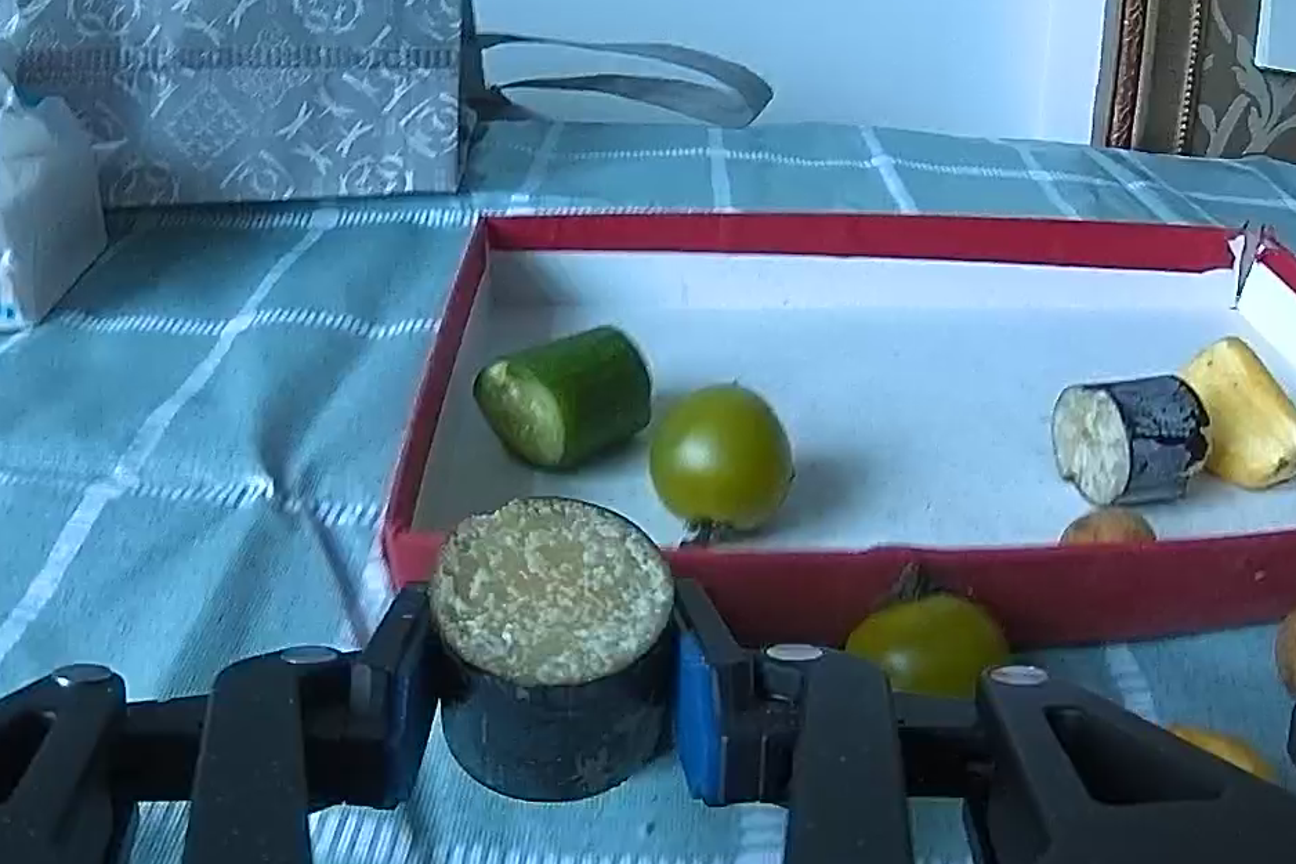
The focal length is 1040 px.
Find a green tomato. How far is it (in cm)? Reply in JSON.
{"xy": [717, 444], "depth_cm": 24.3}
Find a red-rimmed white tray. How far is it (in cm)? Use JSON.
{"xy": [909, 351], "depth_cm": 33.6}
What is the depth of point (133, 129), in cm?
45.5
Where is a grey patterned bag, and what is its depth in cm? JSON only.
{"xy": [218, 71], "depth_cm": 45.9}
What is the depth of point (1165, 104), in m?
0.620
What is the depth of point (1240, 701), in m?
0.193
